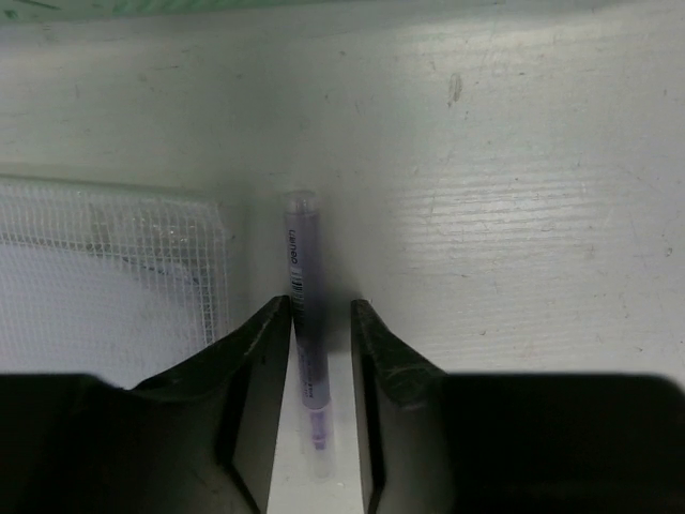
> Tell me how far into the scene the spot at pixel <16, 334> sits, measured from the camera.
approx. 164 mm
> From the camera, how far is the purple pen at <300, 246>?
approx. 140 mm
> How far from the camera would you say the spot at pixel <369, 63> is?
approx. 118 mm
> So how far away from us is the spot at pixel <213, 466> in this picture?
approx. 62 mm
